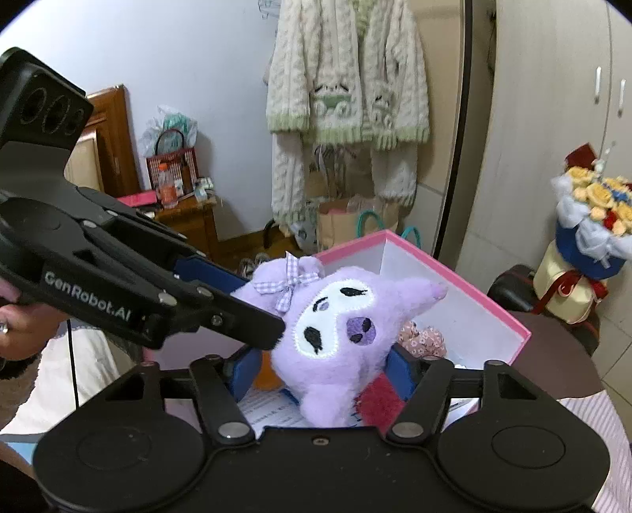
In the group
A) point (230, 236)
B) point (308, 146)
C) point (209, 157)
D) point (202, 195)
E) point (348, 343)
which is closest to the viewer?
point (348, 343)

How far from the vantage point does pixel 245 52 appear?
40.06 inches

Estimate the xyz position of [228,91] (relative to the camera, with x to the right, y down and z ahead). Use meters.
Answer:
(-0.423, -0.873, 1.110)

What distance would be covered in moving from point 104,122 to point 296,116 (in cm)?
91.2

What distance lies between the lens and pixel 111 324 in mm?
79

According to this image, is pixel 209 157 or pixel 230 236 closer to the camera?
pixel 209 157

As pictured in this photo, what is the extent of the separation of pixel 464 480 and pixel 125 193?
149.1 centimetres

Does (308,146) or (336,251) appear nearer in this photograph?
(336,251)

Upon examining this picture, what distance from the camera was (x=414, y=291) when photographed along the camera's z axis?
14.8cm

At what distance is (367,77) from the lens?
758 millimetres

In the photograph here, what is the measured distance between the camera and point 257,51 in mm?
1037

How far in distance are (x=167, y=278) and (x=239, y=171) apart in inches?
57.07

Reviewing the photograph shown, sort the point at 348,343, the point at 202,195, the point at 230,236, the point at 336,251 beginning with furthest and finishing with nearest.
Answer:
the point at 230,236
the point at 202,195
the point at 336,251
the point at 348,343

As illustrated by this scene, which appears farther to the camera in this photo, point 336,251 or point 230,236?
point 230,236

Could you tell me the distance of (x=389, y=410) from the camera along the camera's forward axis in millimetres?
220

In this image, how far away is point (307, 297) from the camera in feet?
0.467

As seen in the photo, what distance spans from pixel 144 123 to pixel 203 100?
11.43 inches

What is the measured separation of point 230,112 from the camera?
1.179 metres

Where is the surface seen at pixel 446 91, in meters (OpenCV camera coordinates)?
(0.448, -0.664, 0.811)

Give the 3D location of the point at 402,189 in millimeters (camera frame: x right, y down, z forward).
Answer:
(331, -364, 1111)

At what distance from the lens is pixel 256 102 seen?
1209mm

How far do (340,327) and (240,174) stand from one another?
1.450 meters

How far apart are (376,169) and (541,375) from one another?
0.989 metres
